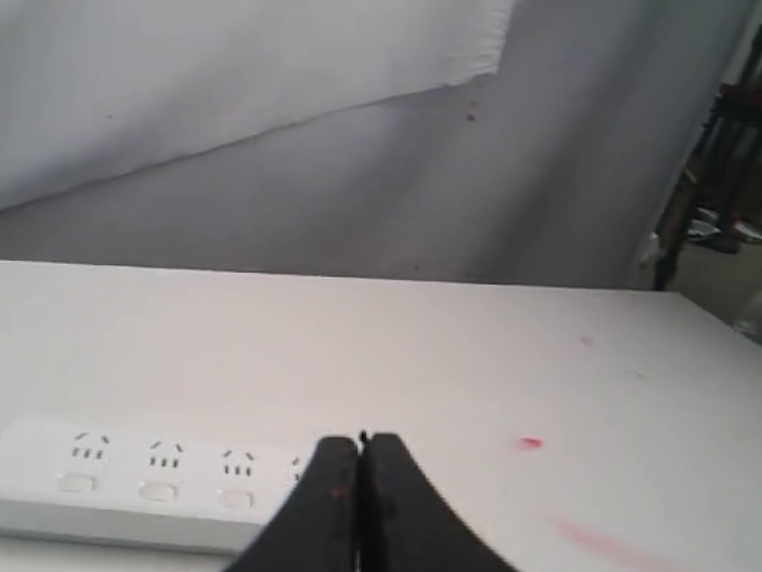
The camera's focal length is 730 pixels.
Is the power strip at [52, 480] left or right of the gripper, and by how much?
A. left 15.4cm B. right 15.4cm
A
How far forward must the end effector still travel before its fingertips draw level with the power strip?
A. 22.2cm B. 11.6cm
A
